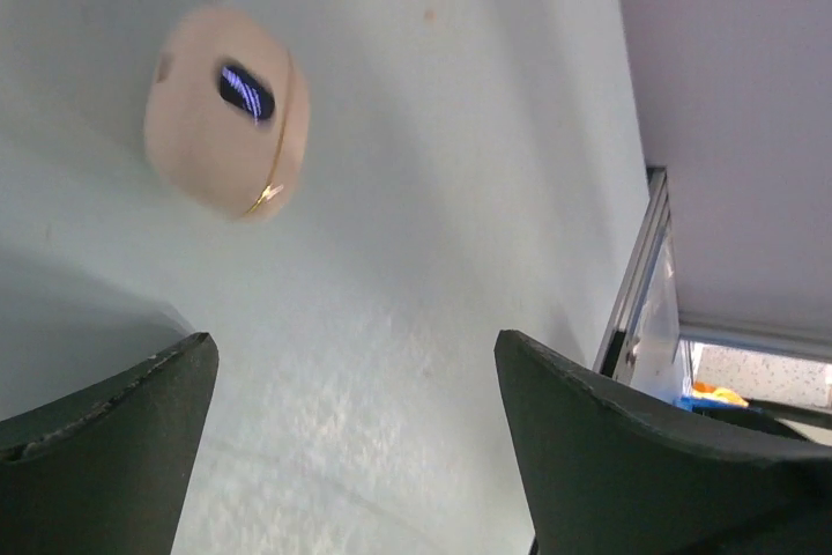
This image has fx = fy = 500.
I want to know the distance between the gripper fingertips and the pale beige earbud. In cm, please. Tell me briefly.
Answer: 7 cm away.
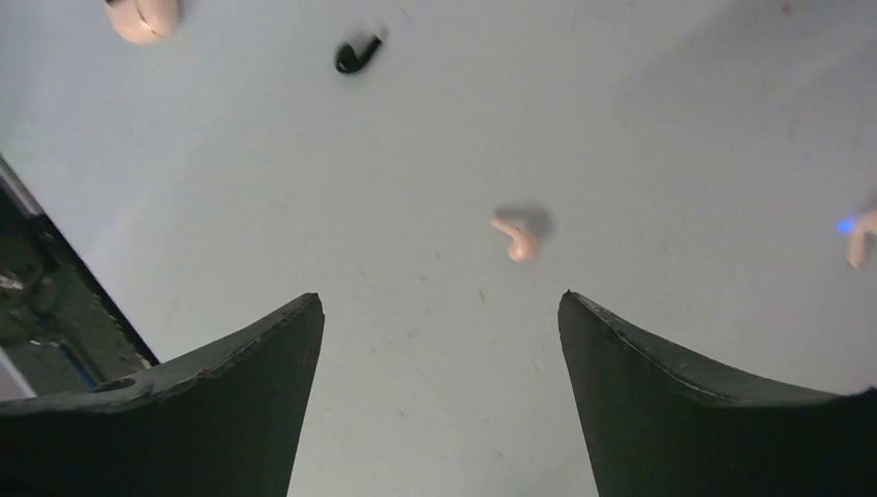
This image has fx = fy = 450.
I want to know the distance between the gripper fingertips and the black earbud. In cm, please. Tell me briefly.
Answer: 18 cm away.
